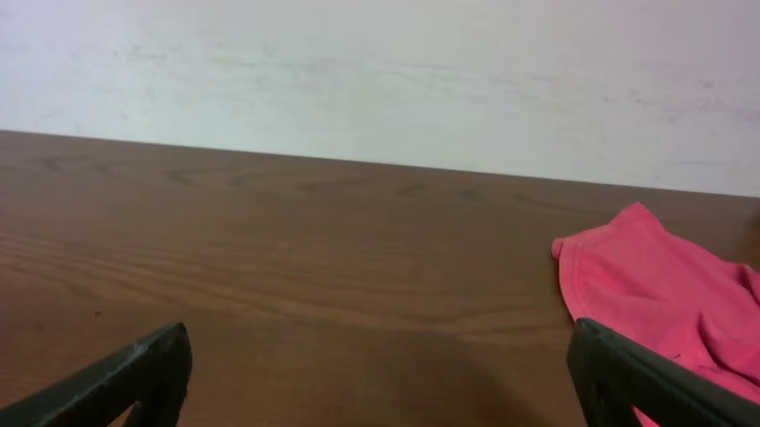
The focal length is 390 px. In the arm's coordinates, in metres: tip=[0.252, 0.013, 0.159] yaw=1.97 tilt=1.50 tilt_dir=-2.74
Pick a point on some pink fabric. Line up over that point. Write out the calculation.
Pink fabric: at (645, 282)
Spot straight below the gripper: below the image
Offset right in the image ≈ 0.253 m
Offset up in the image ≈ 0.216 m
Image right, in the arm's axes = (cos(yaw), sin(yaw)) = (cos(1.97), sin(1.97)) = (-0.389, 0.921)
Image up, in the arm's axes = (-sin(yaw), cos(yaw)) = (-0.921, -0.389)
Move = offset right * image right + offset up * image up = 0.253 * (-0.389, 0.921) + 0.216 * (-0.921, -0.389) = (-0.297, 0.149) m
Goal = tip + move = (0.252, 0.013) + (-0.297, 0.149) = (-0.045, 0.162) m
Length of the move = sqrt((-0.297)^2 + 0.149^2) = 0.332 m
Lined up before the move (within 0.02 m)? 0.332 >= 0.02, so no
